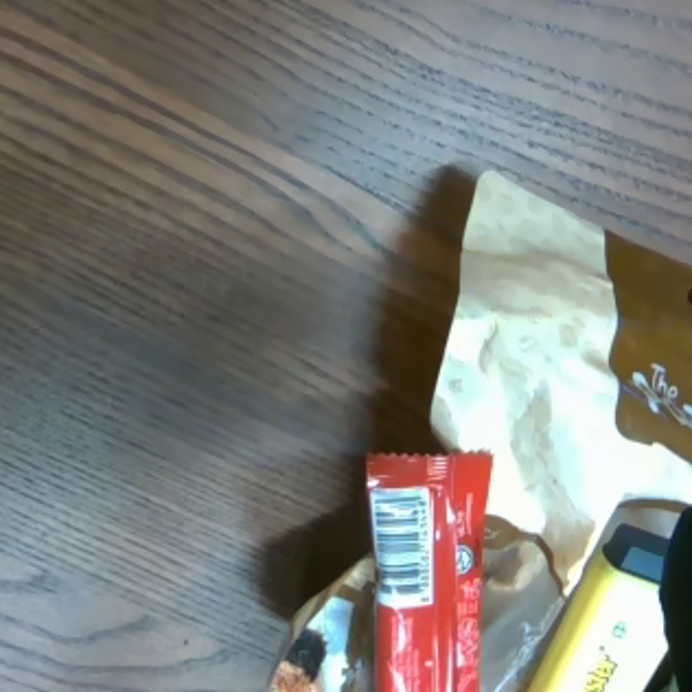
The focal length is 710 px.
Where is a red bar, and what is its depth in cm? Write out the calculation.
Location: (428, 570)
Edge pixels: (375, 572), (480, 572)
Size in the image = 480 - 375 = 105 px
Actual size ≈ 2.9 cm
Depth = focal length * actual size / size in the image = 710 * 2.9 / 105 = 19.6 cm
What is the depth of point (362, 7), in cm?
20.4
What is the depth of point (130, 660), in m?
0.25
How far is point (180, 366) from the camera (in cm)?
22.6
